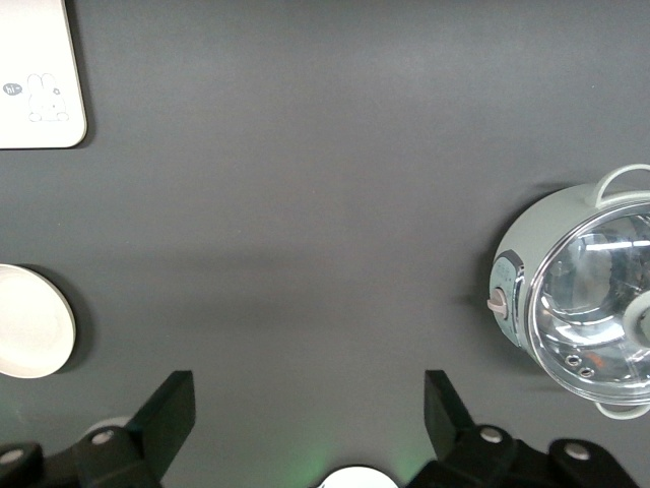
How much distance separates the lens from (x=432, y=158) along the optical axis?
0.530 metres

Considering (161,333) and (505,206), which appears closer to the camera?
(505,206)

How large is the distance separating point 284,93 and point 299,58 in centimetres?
4.7

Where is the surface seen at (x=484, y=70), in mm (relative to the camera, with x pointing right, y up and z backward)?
(200, 223, -497)

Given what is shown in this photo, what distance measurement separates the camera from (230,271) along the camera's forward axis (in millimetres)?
595

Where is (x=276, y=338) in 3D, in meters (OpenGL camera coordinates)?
(-0.080, -0.146, -0.619)

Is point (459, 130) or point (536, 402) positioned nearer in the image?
point (459, 130)

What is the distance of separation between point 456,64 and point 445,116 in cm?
6.4

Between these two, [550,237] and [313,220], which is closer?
[550,237]

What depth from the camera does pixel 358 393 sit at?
63.7 cm

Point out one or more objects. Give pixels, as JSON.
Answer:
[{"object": "glass lid", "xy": [599, 305]}]

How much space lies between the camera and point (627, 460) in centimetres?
63.3

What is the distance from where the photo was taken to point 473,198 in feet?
1.775

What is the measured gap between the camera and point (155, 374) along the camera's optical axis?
65.4 centimetres

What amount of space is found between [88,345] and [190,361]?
174 mm

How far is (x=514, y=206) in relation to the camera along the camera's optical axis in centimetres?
54.0

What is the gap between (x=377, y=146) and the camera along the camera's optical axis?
1.743 feet

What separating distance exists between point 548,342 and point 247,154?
1.484 ft
